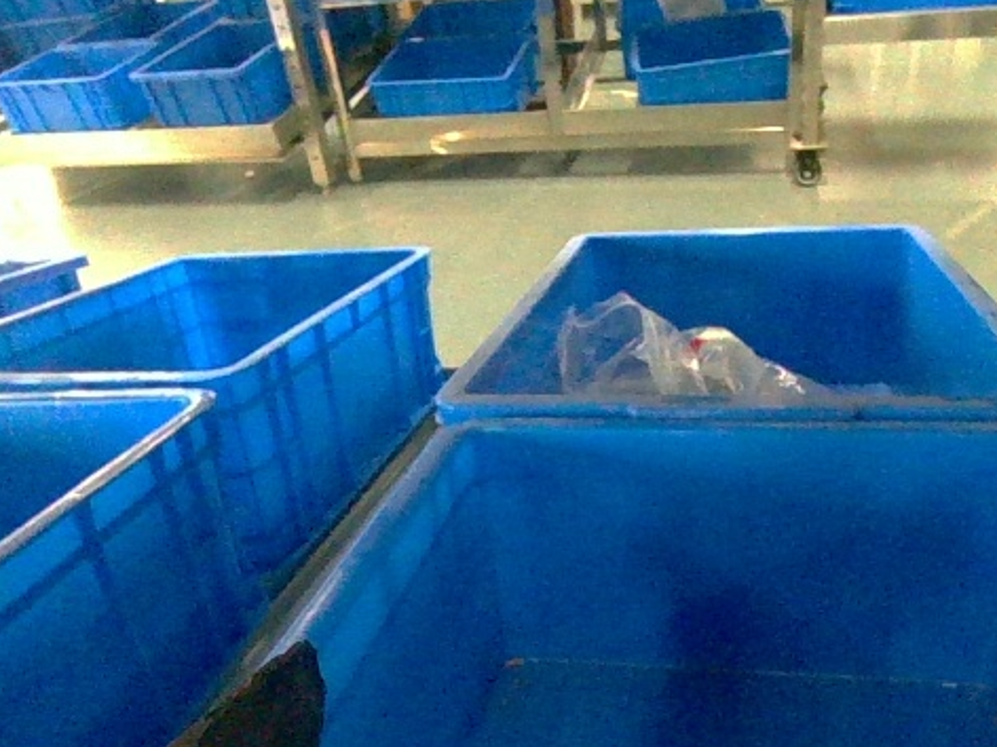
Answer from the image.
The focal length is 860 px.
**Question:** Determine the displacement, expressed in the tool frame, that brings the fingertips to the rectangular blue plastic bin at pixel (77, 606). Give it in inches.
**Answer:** In the end effector's own frame, reaching the rectangular blue plastic bin at pixel (77, 606) takes a move of 10.0 inches to the left, 7.4 inches down and 9.9 inches forward.

